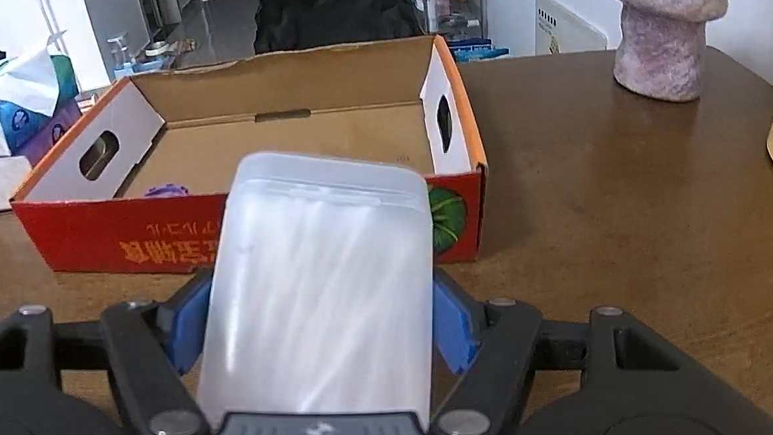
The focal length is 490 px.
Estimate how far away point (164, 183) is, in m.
0.433
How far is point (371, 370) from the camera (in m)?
0.107
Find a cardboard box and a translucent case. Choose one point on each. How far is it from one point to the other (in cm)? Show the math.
Cardboard box: pixel (254, 115), depth ≈ 50.4 cm
Translucent case: pixel (321, 281), depth ≈ 11.6 cm
Gap across the image ≈ 10.4 cm
Depth gap = 50.4 - 11.6 = 38.8 cm
Total distance = √(gap across the image² + depth gap²) = √(10.4² + 38.8²) = 40.2 cm
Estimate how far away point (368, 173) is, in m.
0.137
